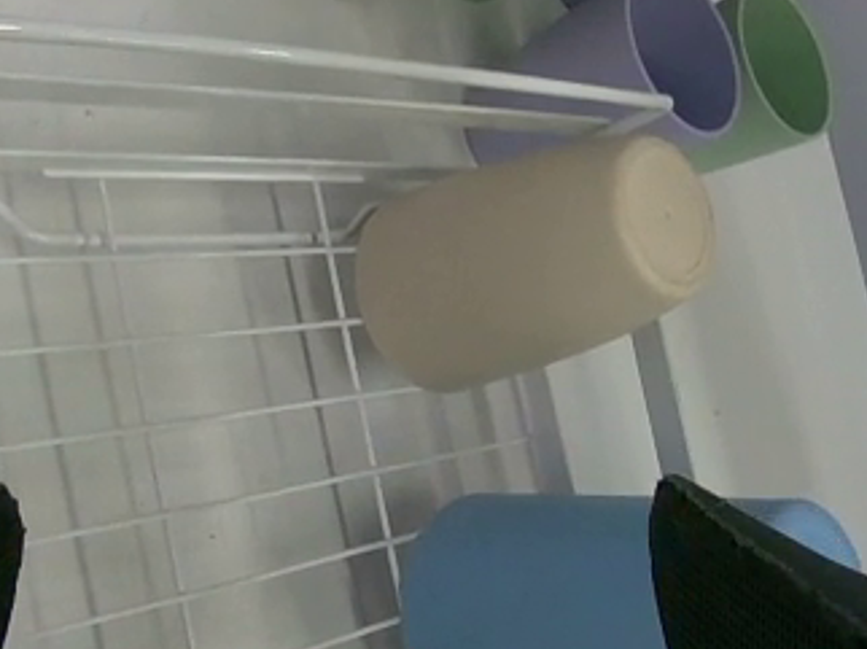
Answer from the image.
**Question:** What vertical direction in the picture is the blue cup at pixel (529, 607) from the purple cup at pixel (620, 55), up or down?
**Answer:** down

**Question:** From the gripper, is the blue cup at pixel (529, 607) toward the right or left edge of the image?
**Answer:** right

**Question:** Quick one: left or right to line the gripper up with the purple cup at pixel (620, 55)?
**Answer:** right

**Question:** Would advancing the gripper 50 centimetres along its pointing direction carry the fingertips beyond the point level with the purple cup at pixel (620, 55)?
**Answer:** Yes

